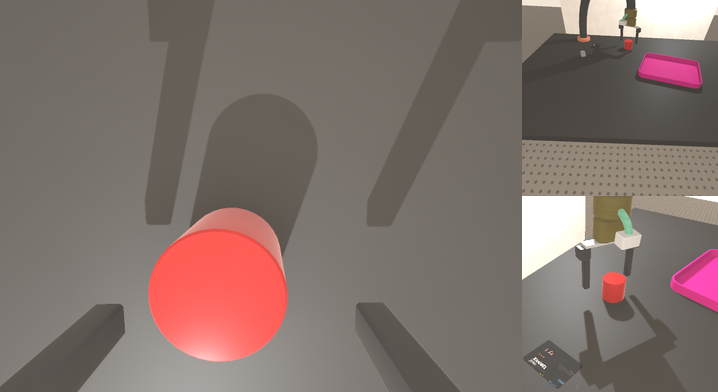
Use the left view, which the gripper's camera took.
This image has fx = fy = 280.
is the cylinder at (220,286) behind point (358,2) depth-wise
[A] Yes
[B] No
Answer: B
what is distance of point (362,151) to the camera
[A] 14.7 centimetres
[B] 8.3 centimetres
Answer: A
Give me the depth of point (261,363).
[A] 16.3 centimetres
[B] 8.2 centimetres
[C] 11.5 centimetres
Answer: A
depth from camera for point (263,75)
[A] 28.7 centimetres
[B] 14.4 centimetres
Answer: B
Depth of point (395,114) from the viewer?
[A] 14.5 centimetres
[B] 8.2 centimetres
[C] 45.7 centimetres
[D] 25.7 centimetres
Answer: A
